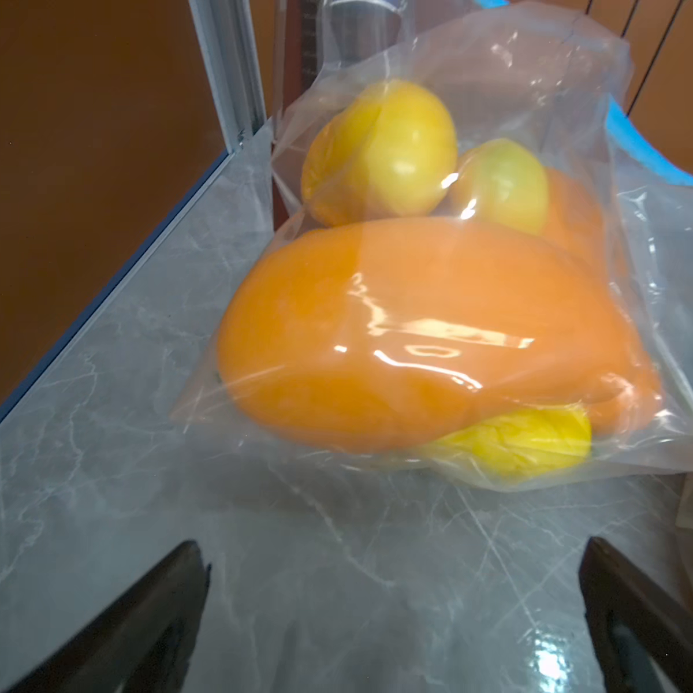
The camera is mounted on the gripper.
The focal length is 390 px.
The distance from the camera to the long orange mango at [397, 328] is 113 millimeters.
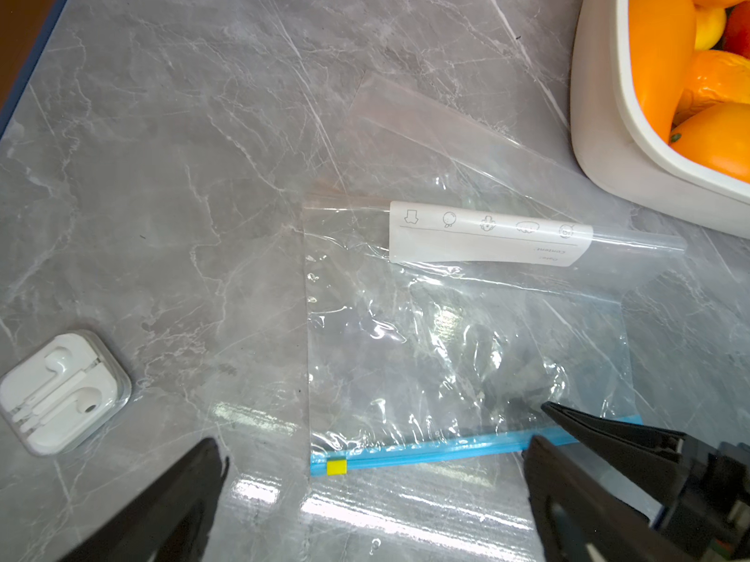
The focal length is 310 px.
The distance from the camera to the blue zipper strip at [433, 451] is 235 millimeters.
